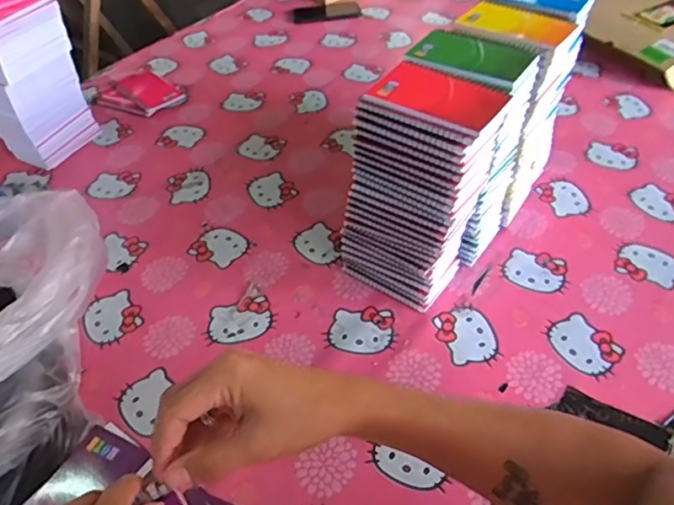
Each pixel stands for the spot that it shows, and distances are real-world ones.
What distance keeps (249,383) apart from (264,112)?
88.4cm

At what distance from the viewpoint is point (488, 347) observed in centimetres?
72.8

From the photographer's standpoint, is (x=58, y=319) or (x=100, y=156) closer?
(x=58, y=319)

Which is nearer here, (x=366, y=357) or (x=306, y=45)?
(x=366, y=357)

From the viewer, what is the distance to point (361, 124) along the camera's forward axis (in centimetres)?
62.3

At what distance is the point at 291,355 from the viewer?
2.373 ft

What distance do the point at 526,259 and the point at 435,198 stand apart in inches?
10.90

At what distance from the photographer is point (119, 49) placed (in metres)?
2.559

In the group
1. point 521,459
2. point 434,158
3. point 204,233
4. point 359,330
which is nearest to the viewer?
point 521,459

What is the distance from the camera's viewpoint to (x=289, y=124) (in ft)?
3.661

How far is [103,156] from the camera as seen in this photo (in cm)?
104.7

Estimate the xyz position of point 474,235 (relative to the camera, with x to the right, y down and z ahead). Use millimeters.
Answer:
(194, -24, 809)

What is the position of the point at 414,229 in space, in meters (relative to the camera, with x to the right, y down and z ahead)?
(0.092, -0.027, 0.682)

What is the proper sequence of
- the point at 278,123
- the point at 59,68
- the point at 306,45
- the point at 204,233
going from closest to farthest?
the point at 204,233 → the point at 59,68 → the point at 278,123 → the point at 306,45

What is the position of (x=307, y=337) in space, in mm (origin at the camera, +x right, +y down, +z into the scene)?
(-38, 110, 742)

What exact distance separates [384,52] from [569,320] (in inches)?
31.23

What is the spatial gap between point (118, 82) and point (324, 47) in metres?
0.467

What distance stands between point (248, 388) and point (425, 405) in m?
0.119

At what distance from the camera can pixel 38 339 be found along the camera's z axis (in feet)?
1.902

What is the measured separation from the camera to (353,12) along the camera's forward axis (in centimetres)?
147.2

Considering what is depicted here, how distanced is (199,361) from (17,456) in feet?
0.744

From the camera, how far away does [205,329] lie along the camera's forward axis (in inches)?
29.75
